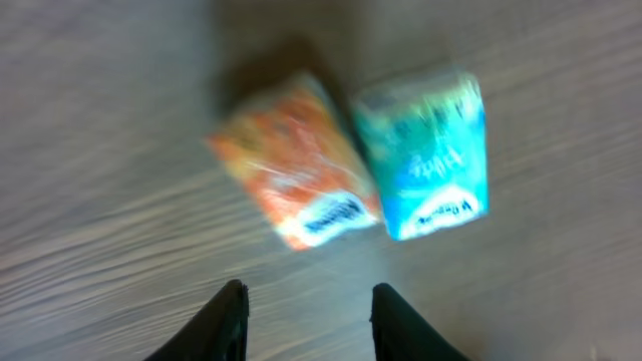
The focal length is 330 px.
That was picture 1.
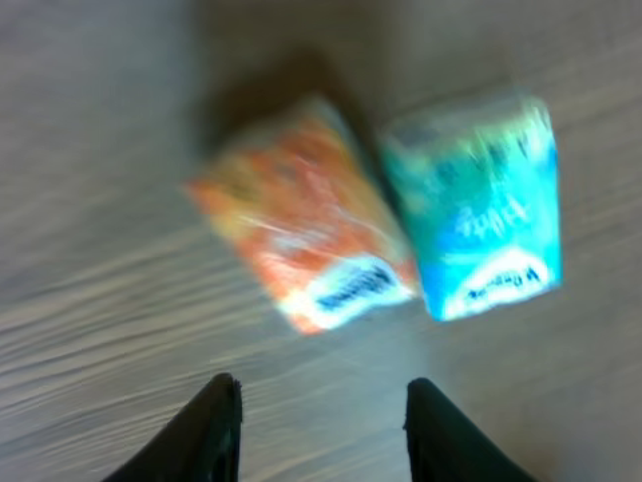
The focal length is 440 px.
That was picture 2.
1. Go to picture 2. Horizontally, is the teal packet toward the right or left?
Right
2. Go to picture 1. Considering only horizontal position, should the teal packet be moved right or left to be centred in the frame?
Left
